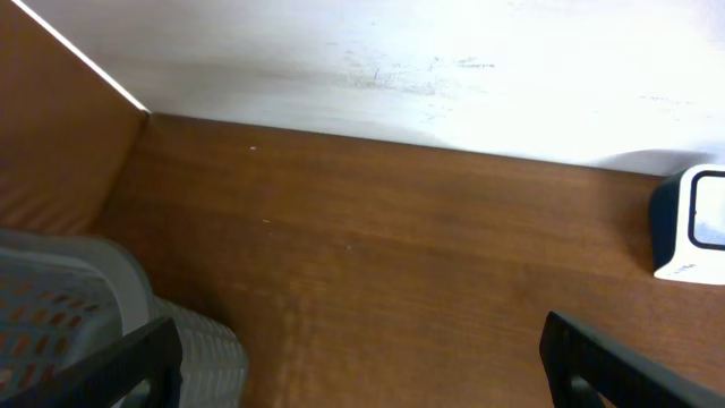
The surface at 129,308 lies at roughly 225 mm from the camera.
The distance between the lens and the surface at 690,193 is 402 mm.
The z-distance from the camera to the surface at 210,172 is 582 mm.
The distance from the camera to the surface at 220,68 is 492 mm.
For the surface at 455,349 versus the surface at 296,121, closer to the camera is the surface at 455,349.
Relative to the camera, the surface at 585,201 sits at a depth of 496 mm.
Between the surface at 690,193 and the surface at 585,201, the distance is 112 mm.
